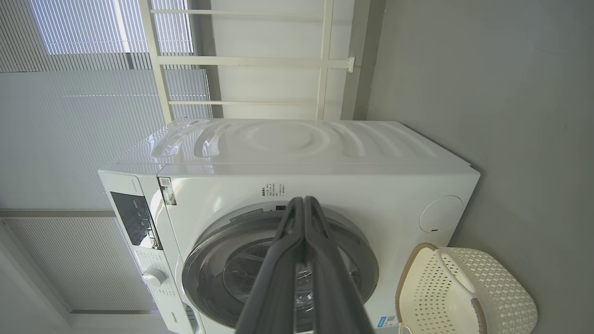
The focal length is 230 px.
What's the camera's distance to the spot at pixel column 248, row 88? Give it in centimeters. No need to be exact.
About 106 cm.
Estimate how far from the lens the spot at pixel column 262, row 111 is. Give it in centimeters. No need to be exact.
About 112 cm.
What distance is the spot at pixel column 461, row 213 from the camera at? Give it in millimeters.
About 495 mm.
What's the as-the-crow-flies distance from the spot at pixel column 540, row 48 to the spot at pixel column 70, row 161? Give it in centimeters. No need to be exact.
About 175 cm.
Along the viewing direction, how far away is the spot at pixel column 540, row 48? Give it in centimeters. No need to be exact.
About 35 cm.
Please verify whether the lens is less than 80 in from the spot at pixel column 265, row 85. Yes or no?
Yes.
